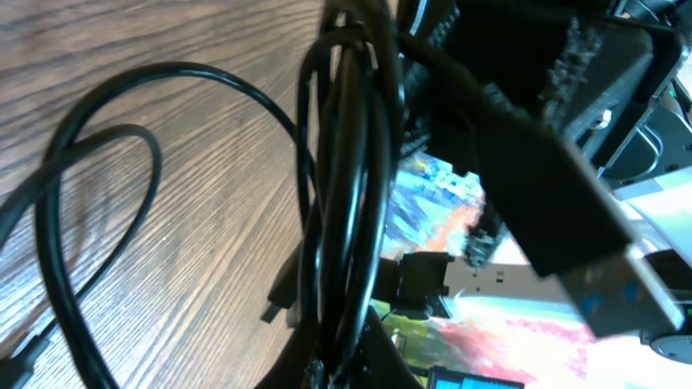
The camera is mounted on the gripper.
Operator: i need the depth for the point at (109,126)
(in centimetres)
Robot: 16.6 cm
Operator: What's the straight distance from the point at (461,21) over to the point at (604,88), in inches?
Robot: 2.0 in
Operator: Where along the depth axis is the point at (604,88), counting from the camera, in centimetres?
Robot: 10.0 cm
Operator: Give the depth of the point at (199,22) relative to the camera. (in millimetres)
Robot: 204 mm
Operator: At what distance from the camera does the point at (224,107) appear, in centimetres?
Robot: 23.8 cm
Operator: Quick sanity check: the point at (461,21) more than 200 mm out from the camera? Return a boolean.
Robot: false
